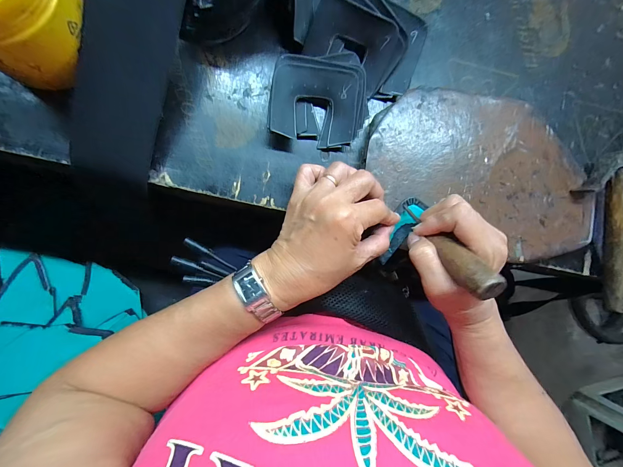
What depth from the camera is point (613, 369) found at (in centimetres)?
119.7

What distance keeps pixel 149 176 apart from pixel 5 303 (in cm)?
36.0

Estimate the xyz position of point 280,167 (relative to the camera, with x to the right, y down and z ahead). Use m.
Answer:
(-0.032, -0.068, 0.288)

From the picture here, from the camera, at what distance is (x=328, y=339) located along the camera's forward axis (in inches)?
10.25

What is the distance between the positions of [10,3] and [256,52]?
0.574ft

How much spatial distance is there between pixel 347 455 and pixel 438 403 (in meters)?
0.078

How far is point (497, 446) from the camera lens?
17.2 centimetres

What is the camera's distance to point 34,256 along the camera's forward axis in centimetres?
42.1

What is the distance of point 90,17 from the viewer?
21.3cm

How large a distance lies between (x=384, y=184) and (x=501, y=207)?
0.134m

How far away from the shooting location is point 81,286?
1.444 feet

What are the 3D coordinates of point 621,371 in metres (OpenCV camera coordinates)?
(1.311, 0.582, 1.193)

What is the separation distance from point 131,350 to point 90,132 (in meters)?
0.192

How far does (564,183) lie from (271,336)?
1.186ft

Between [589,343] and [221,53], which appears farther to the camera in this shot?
[589,343]

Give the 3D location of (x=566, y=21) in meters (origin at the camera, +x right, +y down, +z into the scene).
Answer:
(0.311, -0.259, 0.344)

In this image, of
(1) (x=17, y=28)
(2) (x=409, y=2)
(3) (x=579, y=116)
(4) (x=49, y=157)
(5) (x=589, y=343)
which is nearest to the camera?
(1) (x=17, y=28)

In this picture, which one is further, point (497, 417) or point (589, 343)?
point (589, 343)

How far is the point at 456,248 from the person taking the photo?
0.227 meters

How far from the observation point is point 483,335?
0.257 m

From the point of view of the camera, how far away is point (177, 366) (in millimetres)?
237

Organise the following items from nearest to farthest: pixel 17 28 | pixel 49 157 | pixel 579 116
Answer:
pixel 17 28
pixel 49 157
pixel 579 116

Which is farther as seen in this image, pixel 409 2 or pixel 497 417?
pixel 409 2
